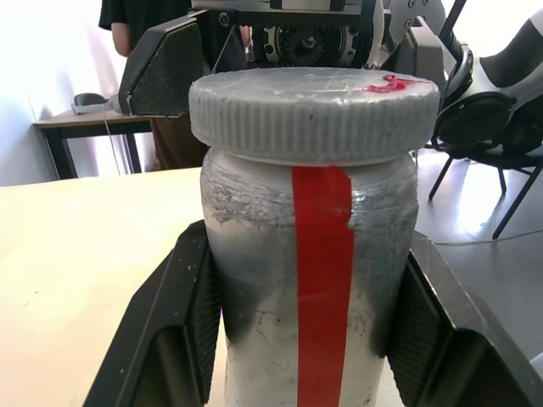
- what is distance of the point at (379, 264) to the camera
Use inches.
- roughly 2.5 in
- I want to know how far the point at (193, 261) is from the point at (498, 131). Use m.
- roughly 0.327 m
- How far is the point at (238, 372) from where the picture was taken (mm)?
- roughly 83 mm
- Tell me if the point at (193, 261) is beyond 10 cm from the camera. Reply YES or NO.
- NO
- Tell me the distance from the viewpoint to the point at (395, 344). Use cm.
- roughly 7.5 cm
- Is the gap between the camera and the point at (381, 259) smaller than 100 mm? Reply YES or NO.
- YES
